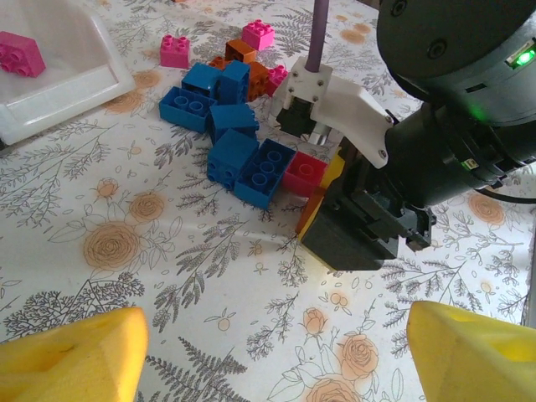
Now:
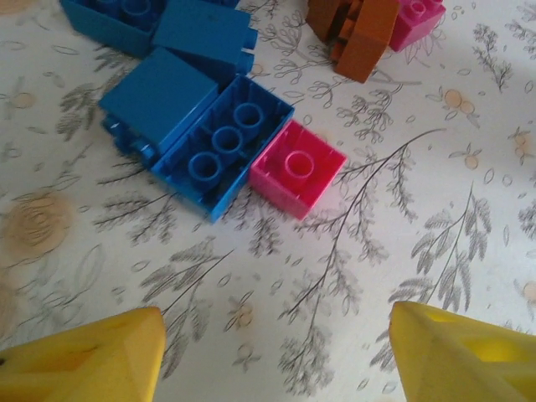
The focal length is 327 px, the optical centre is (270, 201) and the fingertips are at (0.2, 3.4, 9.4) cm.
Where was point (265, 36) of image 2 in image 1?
[260, 121]
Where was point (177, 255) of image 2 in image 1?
[221, 221]
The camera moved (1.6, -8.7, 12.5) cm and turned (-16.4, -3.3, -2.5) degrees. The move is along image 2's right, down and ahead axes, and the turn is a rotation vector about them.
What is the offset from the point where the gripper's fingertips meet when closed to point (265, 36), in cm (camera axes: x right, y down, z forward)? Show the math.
In image 1: (260, 121)
Lens distortion: small, but the shift is too small to rely on once the turn is undone
Depth ≈ 19.2 cm
Right of the camera = (x - centre x) × depth / focal length = (265 - 270) × 19.2 / 327 = -0.3 cm
Down from the camera = (y - centre y) × depth / focal length = (36 - 201) × 19.2 / 327 = -9.7 cm
From the fingertips = (right, down, depth) - fingertips = (-0.3, -9.7, 19.2) - (0.2, 3.4, 9.4) = (-0.5, -13.1, 9.8) cm
Would the fingertips close on that exact spot? no
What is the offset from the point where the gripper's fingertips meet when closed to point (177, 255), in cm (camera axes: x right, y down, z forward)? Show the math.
In image 1: (221, 221)
Lens distortion: small
With the camera's turn undone = (221, 221) rotated by (16.4, 3.3, 2.5) degrees = (241, 124)
Shift in y = 124 - 255 = -131 px
Pixels from centre = 124 - 201 = -77 px
Depth = (focal length × move down - pixels from centre × move ahead) / shift = (327 × (-8.7) - (-77) × 12.5) / (-131) = (-2844.9 - (-962.5)) / (-131) = -1882.4 / (-131) = 14.4 cm
Right of the camera = (x - centre x) × depth / focal length = (177 - 270) × 14.4 / 327 = -4.1 cm
Down from the camera = (y - centre y) × depth / focal length = (255 - 201) × 14.4 / 327 = 2.4 cm
From the fingertips = (right, down, depth) - fingertips = (-4.1, 2.4, 14.4) - (0.2, 3.4, 9.4) = (-4.3, -1.0, 5.0) cm
Would the fingertips close on that exact spot? no
